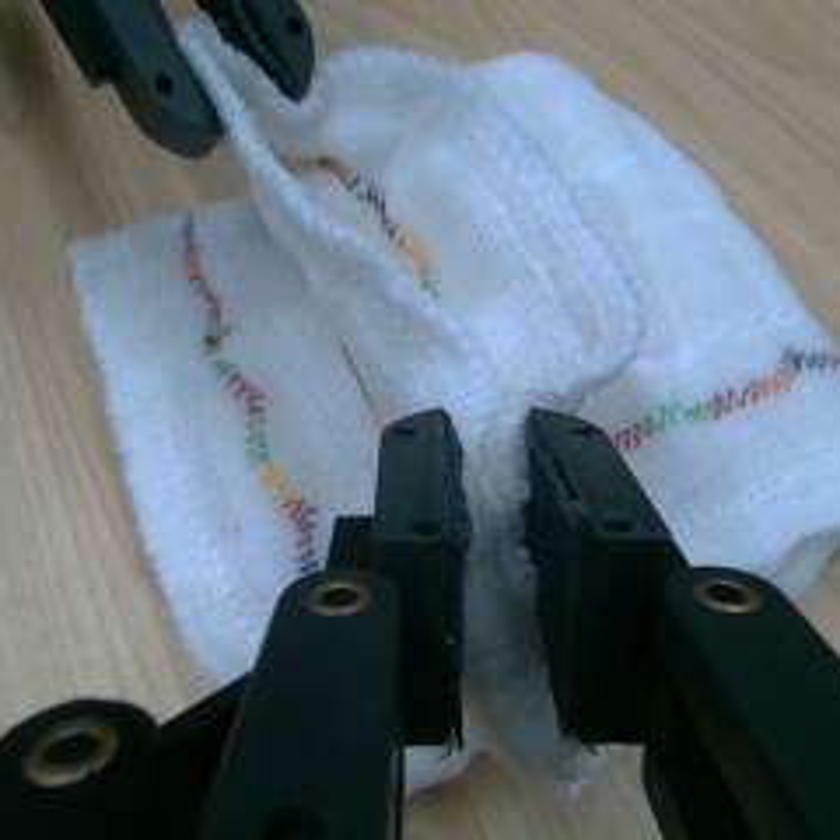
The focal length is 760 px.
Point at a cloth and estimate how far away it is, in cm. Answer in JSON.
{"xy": [481, 257], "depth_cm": 12.7}
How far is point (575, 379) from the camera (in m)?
0.109
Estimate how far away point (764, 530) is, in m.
0.112
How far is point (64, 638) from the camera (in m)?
0.141
